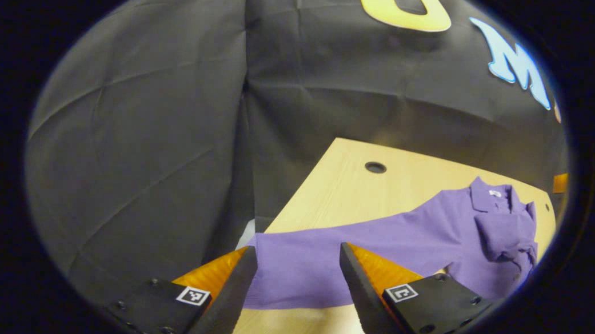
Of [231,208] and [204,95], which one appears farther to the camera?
[231,208]

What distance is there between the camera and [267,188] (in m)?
1.018

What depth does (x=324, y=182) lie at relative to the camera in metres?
0.421

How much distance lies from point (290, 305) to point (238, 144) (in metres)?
0.785

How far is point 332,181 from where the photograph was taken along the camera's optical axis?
1.395 ft

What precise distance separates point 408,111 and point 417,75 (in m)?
0.143

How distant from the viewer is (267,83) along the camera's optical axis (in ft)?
2.281

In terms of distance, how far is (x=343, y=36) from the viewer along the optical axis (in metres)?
0.456

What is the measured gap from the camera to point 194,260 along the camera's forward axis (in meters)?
0.600

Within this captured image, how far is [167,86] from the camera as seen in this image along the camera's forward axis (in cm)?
41.8

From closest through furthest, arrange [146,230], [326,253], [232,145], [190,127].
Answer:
[326,253]
[146,230]
[190,127]
[232,145]

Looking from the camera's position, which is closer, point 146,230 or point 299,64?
point 146,230

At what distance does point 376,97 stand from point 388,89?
56mm

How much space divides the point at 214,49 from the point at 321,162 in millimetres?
650

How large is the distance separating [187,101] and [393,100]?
68.7 centimetres

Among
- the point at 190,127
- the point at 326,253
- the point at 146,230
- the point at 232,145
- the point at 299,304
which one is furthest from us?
the point at 232,145

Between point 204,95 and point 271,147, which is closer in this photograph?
point 204,95

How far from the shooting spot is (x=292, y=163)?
847 mm

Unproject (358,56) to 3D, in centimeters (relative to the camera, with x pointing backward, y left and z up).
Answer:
(-47.5, -19.9, 41.6)

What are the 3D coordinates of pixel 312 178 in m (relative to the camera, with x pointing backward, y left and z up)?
(-0.436, -0.037, -0.033)

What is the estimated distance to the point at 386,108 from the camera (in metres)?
0.522

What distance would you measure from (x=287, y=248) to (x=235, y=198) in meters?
0.695

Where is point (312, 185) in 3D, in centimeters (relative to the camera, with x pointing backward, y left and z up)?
(-41.2, -3.4, -4.7)
